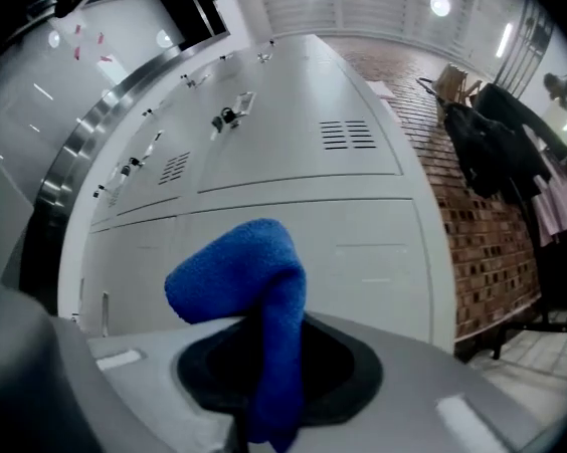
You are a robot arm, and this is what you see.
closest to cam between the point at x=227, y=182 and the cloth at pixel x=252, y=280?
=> the cloth at pixel x=252, y=280
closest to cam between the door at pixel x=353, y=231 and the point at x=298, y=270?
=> the point at x=298, y=270
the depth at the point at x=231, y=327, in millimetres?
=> 67 millimetres
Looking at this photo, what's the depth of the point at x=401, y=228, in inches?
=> 4.8 inches
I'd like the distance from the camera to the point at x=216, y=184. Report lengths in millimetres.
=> 192 millimetres
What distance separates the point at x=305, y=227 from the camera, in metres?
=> 0.144 metres
